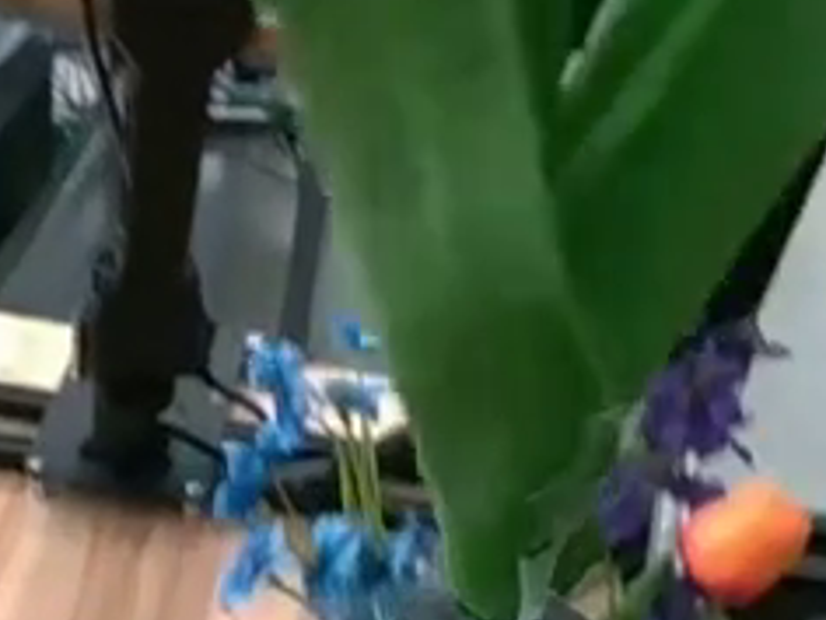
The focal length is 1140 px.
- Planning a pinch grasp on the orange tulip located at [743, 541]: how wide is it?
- 0.045 m
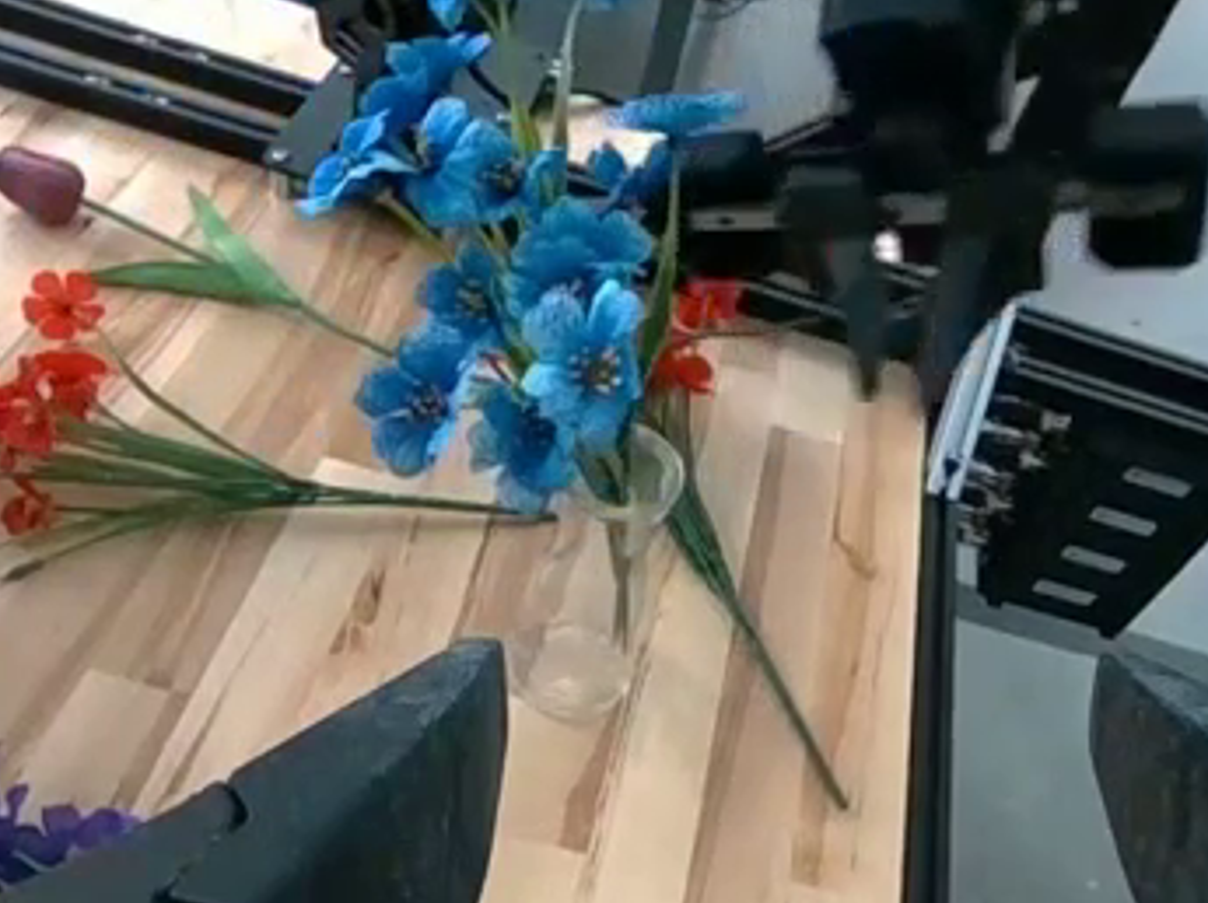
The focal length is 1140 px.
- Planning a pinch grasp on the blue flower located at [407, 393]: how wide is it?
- 0.021 m
